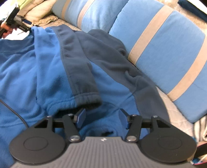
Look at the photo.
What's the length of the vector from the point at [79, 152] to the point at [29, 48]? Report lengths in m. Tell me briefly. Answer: Estimated: 0.377 metres.
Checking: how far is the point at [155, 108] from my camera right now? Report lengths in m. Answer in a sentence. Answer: The depth is 0.229 metres.
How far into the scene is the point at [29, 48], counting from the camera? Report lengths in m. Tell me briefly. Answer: 0.257 metres.
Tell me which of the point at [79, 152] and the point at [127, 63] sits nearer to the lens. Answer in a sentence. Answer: The point at [79, 152] is closer.
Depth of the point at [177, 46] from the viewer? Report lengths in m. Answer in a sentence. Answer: I'd say 0.241 metres.
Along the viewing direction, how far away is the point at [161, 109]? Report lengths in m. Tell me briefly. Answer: Around 0.226 metres.
